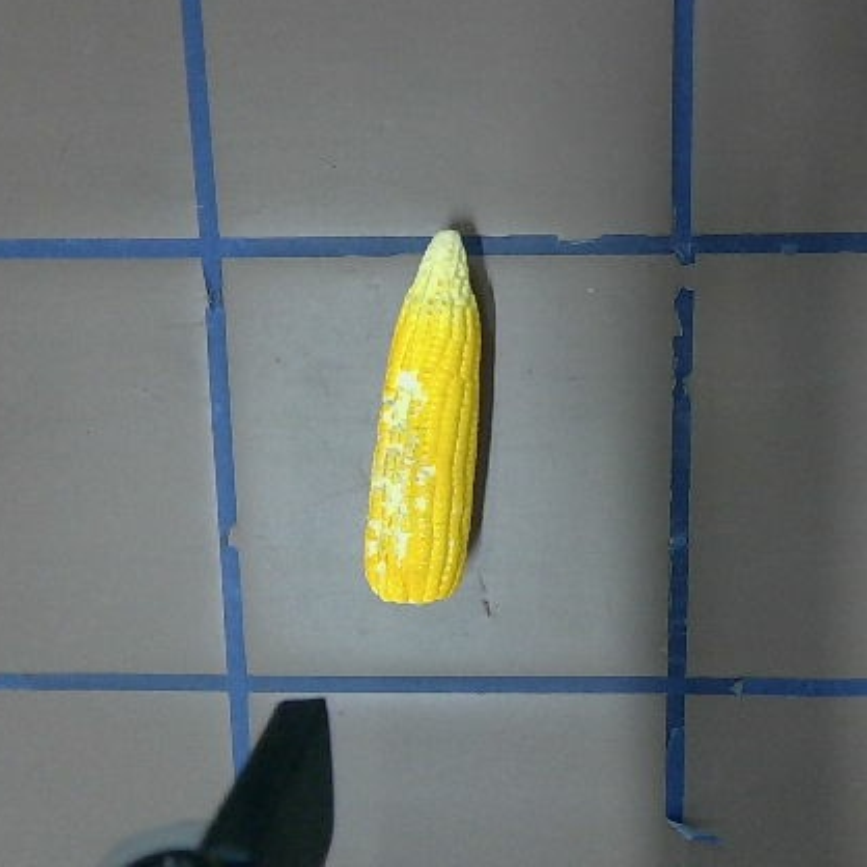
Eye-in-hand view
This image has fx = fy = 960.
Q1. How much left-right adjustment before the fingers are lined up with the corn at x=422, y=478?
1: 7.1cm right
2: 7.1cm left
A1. 2

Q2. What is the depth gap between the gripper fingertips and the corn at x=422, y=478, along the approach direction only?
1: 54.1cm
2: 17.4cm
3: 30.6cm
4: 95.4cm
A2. 3

